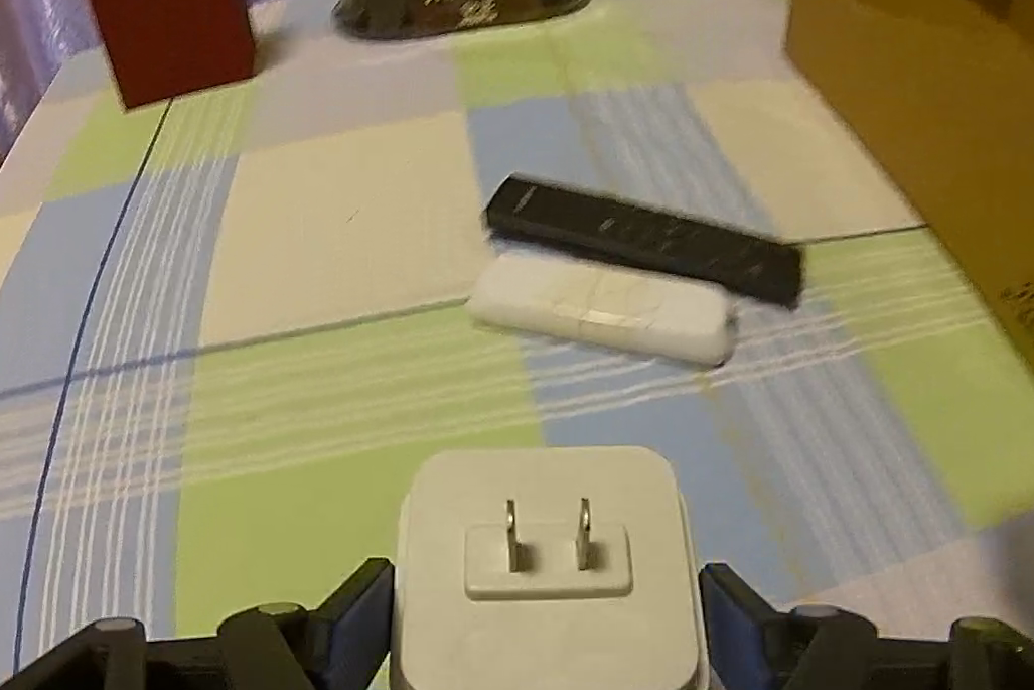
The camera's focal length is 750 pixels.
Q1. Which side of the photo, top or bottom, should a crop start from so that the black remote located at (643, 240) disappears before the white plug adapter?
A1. Top.

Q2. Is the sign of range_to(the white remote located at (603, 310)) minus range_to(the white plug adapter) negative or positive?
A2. Positive.

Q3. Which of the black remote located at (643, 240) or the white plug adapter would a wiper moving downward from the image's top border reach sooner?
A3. The black remote.

